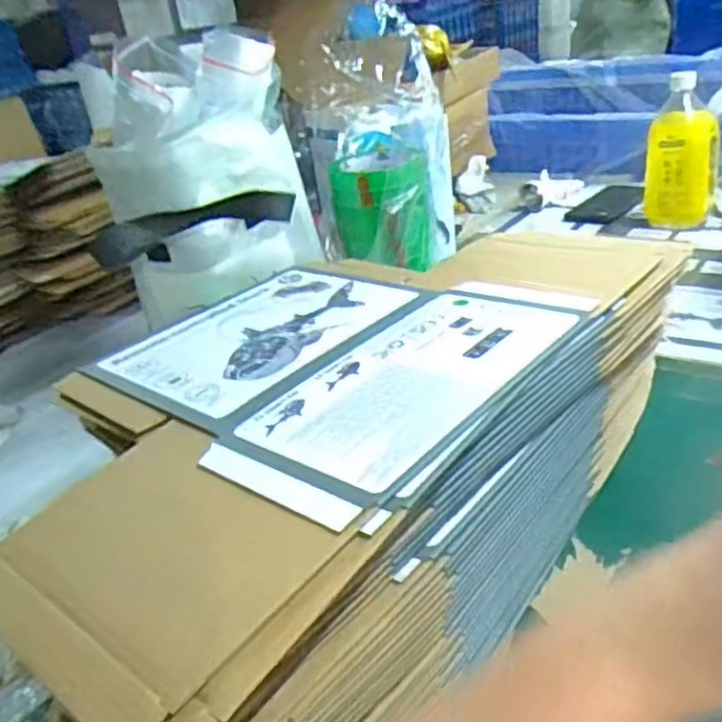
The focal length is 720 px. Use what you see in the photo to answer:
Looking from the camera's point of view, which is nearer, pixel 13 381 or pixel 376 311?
pixel 376 311

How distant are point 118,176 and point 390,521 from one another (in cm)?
40.6

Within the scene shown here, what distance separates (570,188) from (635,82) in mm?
709

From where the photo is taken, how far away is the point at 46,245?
3.025 ft

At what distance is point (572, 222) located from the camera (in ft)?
3.526

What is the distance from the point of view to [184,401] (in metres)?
0.395

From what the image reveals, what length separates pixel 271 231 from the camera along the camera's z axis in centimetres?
65.1

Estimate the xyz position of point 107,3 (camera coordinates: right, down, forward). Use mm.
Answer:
(-365, -515, 1036)

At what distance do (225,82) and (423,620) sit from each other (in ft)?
1.435

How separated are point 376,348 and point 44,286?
66.4 cm

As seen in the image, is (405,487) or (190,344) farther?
(190,344)

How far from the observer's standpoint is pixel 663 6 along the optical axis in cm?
189.6

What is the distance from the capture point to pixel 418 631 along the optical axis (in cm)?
32.9

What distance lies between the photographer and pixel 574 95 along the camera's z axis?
5.680ft

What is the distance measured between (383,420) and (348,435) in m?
0.019

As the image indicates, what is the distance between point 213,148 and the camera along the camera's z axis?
57.5 cm

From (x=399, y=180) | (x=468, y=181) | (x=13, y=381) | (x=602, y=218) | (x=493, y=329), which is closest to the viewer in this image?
(x=493, y=329)

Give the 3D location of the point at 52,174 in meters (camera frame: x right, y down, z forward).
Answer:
(-0.389, -0.235, 0.906)

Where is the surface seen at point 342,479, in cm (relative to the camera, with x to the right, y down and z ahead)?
(-0.8, 5.2, 31.3)

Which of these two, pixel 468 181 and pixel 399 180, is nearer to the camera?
pixel 399 180

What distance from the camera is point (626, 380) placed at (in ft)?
1.622

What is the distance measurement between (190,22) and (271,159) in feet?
1.703

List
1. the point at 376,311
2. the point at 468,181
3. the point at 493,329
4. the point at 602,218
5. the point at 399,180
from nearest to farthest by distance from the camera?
the point at 493,329
the point at 376,311
the point at 399,180
the point at 602,218
the point at 468,181
